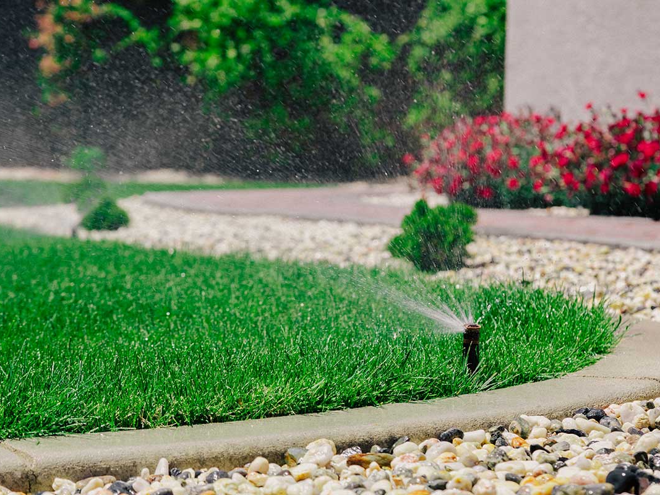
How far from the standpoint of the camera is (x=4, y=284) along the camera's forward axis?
16.3ft

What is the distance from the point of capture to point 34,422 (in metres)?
2.37

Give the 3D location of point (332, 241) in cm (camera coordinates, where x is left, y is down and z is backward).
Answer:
(-2, -5, -720)

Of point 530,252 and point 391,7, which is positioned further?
point 391,7

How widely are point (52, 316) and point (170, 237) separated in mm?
3872

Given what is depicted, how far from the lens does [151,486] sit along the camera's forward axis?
212 cm

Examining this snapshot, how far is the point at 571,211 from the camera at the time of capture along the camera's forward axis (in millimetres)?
9259

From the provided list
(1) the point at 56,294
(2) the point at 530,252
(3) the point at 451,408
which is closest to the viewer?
(3) the point at 451,408

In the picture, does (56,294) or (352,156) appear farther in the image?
(352,156)

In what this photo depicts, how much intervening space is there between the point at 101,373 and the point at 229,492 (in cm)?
82

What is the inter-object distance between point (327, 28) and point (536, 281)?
41.0ft

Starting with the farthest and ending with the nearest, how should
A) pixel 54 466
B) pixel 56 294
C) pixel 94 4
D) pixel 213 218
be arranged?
pixel 94 4, pixel 213 218, pixel 56 294, pixel 54 466

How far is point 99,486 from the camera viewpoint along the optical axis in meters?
2.14

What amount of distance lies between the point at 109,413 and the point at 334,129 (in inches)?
620

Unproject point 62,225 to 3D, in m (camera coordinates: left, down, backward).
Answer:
(2.61, -0.21, -9.18)

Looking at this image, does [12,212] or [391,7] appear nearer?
[12,212]

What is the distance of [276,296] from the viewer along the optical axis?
4.40 metres

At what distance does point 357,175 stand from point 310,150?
1.15m

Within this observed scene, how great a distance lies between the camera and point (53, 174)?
17.0m

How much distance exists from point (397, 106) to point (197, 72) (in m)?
3.70

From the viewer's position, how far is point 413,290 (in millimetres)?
4300

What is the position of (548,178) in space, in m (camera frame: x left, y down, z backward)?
(-2.21, -0.70, -9.49)

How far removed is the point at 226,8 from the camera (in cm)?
1663
